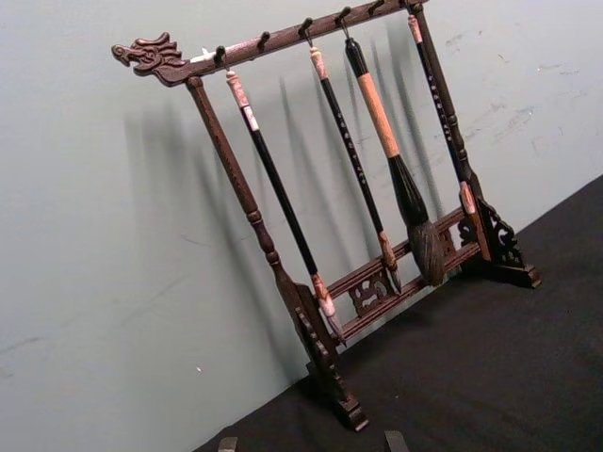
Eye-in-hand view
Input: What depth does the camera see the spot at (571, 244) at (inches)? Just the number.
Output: 21.1
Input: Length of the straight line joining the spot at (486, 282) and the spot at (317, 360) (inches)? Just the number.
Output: 11.5
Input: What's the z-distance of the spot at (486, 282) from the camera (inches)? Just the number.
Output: 20.9
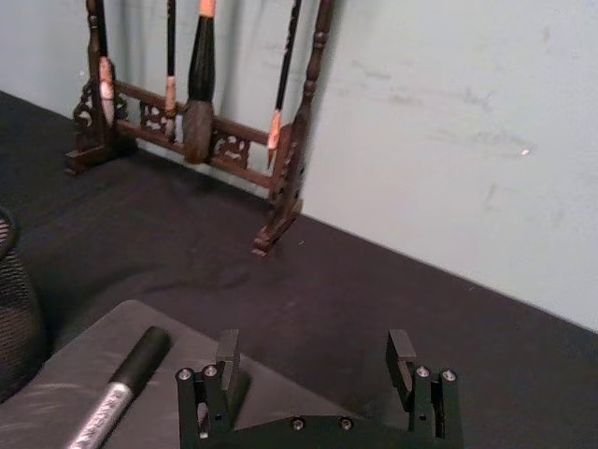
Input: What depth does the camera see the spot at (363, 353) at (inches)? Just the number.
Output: 11.6
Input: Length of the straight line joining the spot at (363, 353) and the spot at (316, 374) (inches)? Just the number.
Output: 1.8
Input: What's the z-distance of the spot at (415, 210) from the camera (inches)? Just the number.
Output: 15.3
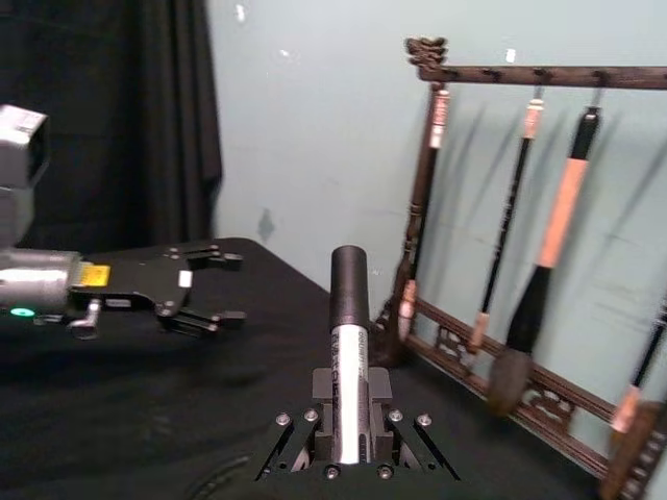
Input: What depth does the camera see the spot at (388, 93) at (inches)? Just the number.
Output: 20.6
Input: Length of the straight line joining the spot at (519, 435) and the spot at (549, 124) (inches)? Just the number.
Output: 11.9
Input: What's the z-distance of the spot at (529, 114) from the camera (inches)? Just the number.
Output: 12.2
